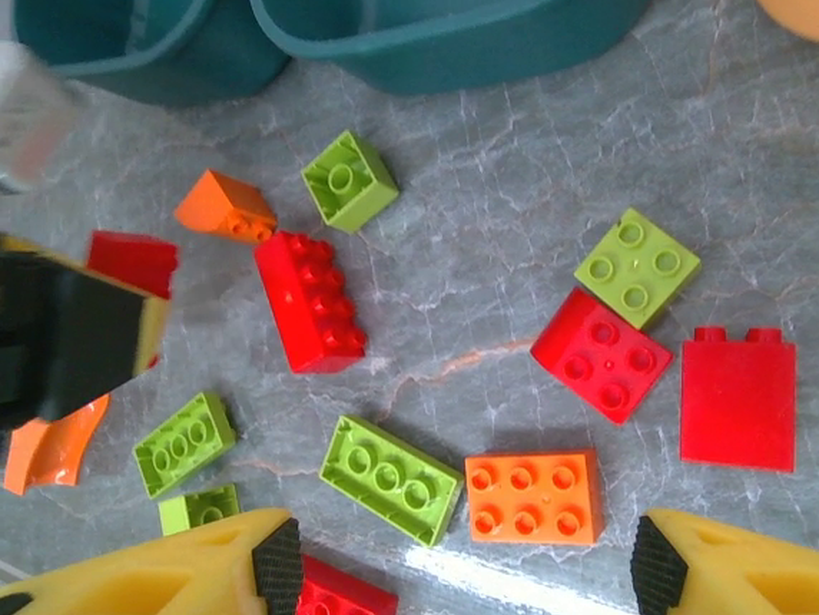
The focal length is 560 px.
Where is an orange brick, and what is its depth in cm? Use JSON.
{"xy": [539, 496], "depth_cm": 20.7}
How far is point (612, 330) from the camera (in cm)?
19.6
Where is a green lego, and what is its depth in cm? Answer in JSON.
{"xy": [351, 185], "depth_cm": 25.0}
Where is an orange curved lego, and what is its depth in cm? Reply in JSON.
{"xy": [46, 450], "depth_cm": 33.0}
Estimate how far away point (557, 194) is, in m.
0.232
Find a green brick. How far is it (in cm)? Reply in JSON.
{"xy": [374, 468], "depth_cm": 24.9}
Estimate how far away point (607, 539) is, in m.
0.213
